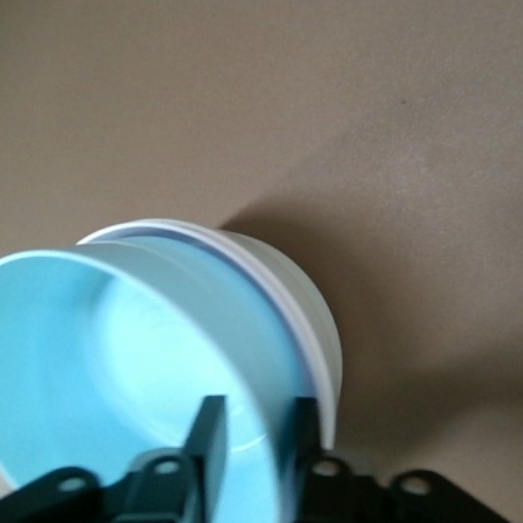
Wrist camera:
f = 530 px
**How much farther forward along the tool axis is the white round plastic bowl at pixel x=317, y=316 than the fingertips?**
3 centimetres

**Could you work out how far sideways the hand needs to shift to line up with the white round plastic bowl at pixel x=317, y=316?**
2 centimetres to the right

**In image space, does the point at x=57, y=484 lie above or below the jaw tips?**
below

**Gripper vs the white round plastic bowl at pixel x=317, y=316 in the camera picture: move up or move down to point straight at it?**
up

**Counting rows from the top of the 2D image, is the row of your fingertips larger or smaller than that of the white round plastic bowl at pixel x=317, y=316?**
larger

